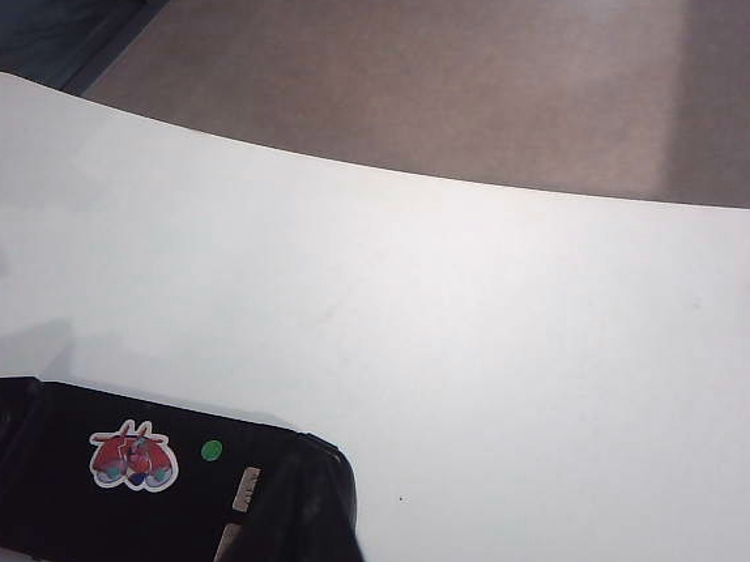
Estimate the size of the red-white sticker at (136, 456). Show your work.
Real size: about 4.0 cm
Opposite edges: (93, 456), (174, 456)
Size in pixels = 174 - 93 = 81 px
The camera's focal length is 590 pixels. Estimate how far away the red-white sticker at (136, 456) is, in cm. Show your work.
Depth = focal length * real size / size in pixels = 590 * 4.0 / 81 = 29.1 cm
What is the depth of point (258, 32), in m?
1.643
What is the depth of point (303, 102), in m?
1.478
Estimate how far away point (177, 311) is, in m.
0.376
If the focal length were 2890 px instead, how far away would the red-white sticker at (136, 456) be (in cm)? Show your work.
Depth = focal length * real size / size in pixels = 2890 * 4.0 / 81 = 142.7 cm
